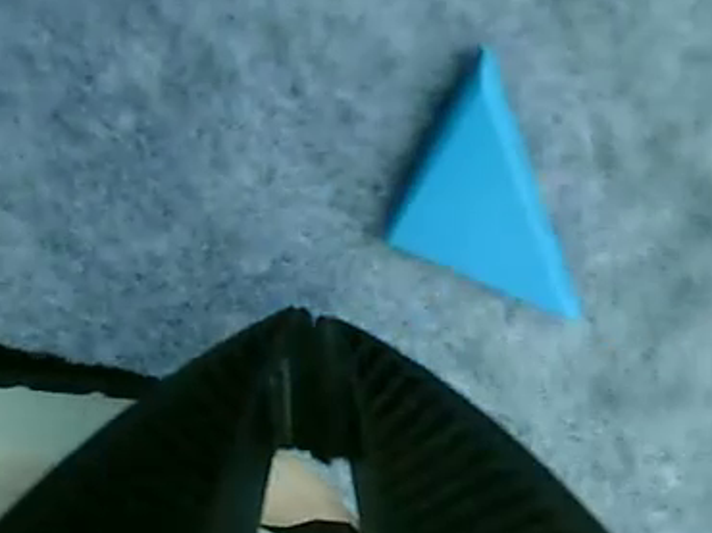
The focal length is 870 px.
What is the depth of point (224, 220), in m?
0.143
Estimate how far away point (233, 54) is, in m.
0.126
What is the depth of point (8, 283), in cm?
15.5
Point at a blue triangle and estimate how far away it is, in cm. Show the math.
Pixel: (485, 195)
Opposite edges: (384, 232), (535, 180)
Size in pixels = √((535 − 384)² + (232 − 180)²) = 160 px
Real size ≈ 2.5 cm
Depth = focal length × real size ÷ size in pixels = 870 × 2.5 ÷ 160 = 13.6 cm
